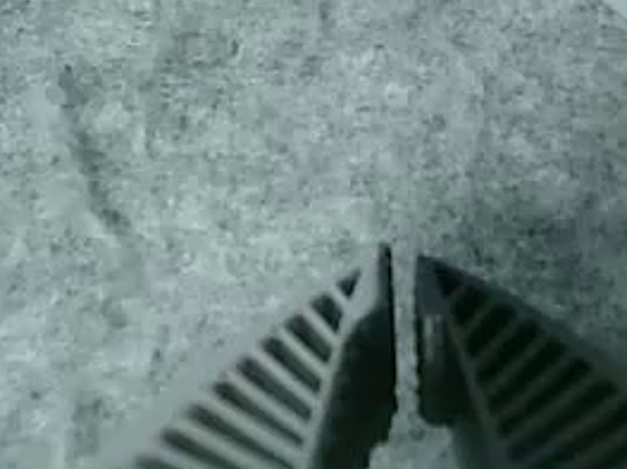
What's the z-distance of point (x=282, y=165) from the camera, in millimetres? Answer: 161 millimetres
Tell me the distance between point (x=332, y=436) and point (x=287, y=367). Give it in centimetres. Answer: 1.3 centimetres
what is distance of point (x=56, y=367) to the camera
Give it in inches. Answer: 6.3 inches
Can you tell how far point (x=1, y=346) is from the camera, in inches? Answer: 6.4 inches
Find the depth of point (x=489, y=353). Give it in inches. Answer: 4.5 inches
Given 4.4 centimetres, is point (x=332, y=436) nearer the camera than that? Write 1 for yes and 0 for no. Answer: 0
